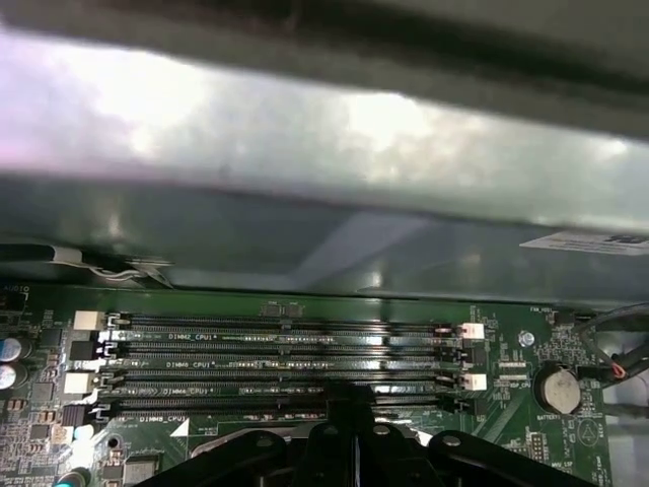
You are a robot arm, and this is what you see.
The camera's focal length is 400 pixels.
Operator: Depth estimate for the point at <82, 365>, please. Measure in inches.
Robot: I'd say 5.3 in.
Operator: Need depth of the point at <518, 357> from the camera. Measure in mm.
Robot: 193 mm or so.
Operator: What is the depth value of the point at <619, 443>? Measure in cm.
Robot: Maybe 21.4 cm.
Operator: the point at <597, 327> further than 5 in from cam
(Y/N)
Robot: Y.
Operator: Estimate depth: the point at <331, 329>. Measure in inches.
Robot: About 6.8 in from the camera.
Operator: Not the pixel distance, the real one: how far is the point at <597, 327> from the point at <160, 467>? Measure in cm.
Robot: Close to 23.0 cm.
